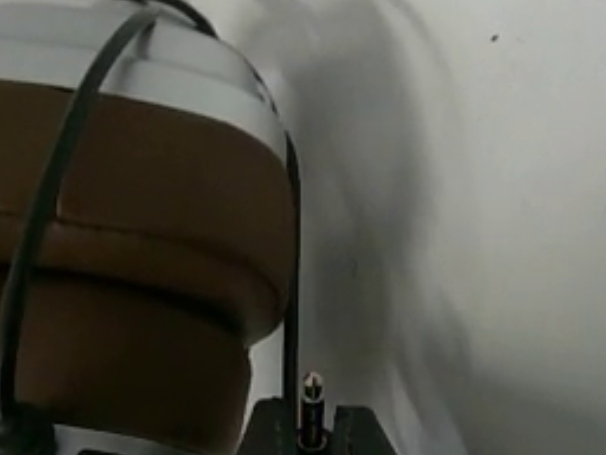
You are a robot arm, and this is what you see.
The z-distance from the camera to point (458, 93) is 5.8 in.
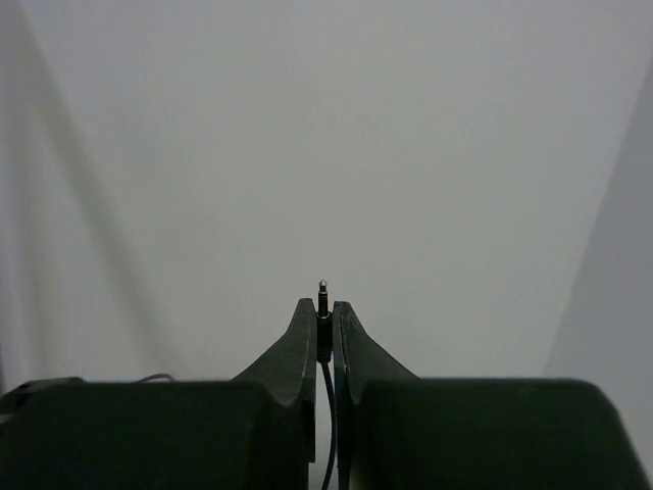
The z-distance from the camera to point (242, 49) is 24.0 in.
